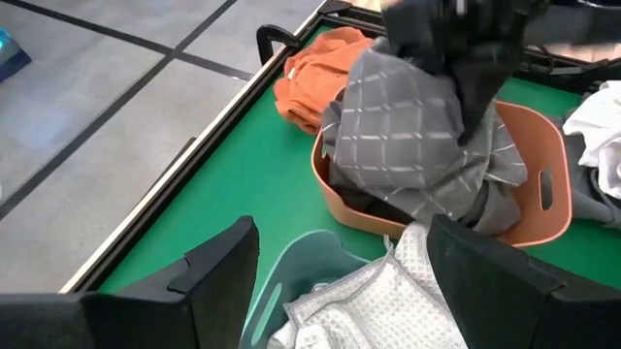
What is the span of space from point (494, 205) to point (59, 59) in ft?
9.20

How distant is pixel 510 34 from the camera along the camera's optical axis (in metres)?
0.22

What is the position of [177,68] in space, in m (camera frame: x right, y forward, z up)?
(-0.893, 2.044, 0.718)

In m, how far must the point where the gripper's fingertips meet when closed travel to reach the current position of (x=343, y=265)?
0.26

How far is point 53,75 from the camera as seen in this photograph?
6.785ft

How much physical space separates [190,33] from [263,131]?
6.992 feet

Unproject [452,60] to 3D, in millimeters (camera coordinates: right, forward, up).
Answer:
(111, 249, 94)

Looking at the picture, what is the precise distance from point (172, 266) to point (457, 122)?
0.848 feet

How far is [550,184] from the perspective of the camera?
35.9 centimetres

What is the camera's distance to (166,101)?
1.88 meters

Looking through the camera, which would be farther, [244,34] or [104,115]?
[244,34]

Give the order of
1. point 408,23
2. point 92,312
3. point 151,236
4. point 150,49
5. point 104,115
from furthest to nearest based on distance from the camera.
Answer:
point 150,49
point 104,115
point 151,236
point 408,23
point 92,312

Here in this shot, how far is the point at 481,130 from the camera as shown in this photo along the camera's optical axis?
28.9 centimetres

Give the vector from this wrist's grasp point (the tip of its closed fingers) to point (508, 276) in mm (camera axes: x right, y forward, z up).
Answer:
(31, -44, -2)

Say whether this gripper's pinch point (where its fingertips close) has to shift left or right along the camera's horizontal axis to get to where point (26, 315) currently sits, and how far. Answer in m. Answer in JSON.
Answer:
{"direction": "left", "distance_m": 0.043}

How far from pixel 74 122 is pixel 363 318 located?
214.0cm

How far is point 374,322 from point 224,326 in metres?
0.27

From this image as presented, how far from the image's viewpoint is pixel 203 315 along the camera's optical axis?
0.208ft

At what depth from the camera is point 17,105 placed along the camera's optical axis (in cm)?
192.4

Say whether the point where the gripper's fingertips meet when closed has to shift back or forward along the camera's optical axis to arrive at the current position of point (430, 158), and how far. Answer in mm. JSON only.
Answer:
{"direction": "forward", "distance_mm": 163}

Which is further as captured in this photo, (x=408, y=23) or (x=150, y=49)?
(x=150, y=49)

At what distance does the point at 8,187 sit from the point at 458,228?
86.39 inches

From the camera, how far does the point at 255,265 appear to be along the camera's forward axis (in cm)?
9.8

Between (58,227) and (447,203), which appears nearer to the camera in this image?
(447,203)

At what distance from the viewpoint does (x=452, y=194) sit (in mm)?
303

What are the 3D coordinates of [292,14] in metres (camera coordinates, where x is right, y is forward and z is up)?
(-0.159, 2.366, 1.242)

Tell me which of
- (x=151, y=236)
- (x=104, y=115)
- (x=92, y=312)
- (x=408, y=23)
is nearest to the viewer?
(x=92, y=312)
